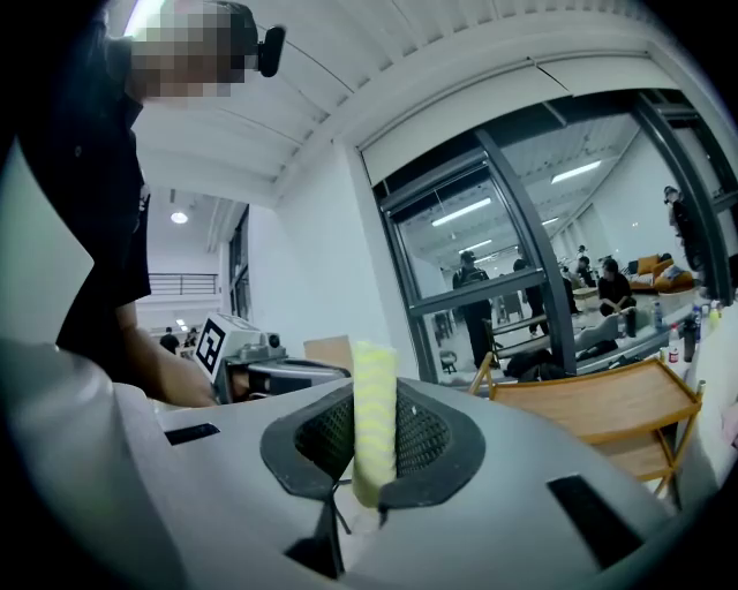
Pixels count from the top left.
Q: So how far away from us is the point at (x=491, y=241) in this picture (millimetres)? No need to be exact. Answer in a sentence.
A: I'd estimate 1002 millimeters.
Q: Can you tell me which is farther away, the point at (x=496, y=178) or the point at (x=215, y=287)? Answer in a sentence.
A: I'd go with the point at (x=215, y=287).
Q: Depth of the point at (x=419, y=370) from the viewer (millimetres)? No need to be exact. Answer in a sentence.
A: Its depth is about 1117 millimeters.
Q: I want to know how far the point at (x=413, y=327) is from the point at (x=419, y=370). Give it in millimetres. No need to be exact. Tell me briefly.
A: Just about 298 millimeters.
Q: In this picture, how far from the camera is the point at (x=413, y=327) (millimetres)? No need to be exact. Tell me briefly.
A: About 1195 millimeters.
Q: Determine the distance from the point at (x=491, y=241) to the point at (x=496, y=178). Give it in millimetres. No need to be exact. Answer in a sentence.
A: My estimate is 403 millimeters.
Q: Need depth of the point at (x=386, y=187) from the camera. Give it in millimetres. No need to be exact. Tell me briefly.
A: Close to 1248 millimeters.
